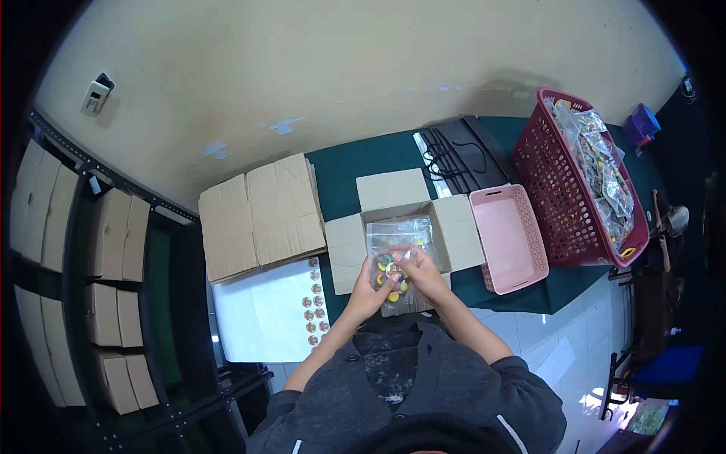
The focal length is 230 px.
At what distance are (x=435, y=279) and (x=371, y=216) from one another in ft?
0.962

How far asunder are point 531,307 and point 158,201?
1.433m

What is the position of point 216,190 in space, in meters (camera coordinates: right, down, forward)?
(-0.502, -0.135, 0.648)

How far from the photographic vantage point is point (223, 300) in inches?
25.93

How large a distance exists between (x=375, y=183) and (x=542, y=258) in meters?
0.600

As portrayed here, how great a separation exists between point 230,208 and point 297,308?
0.373 metres

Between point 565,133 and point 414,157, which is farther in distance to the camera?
point 414,157

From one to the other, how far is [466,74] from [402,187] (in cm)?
47.8

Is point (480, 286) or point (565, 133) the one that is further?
point (480, 286)

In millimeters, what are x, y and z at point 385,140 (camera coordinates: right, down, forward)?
(68, -332, 807)

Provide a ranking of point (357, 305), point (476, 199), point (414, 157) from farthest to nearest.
point (414, 157) > point (476, 199) > point (357, 305)

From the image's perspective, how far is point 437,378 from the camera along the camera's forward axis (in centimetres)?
23.8

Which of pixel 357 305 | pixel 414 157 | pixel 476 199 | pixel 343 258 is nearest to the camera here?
pixel 357 305

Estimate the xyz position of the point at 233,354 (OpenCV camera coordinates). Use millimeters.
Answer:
(-449, 417, 606)

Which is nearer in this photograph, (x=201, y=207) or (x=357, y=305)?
(x=357, y=305)

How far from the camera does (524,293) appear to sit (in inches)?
22.78

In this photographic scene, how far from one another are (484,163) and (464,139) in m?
0.112

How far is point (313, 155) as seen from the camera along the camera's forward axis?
791 mm

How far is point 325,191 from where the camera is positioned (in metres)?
0.760

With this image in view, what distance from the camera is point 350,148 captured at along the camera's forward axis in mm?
808

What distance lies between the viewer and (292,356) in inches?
24.04

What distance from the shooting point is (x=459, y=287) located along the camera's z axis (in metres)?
0.634

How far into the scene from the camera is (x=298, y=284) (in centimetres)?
67.5
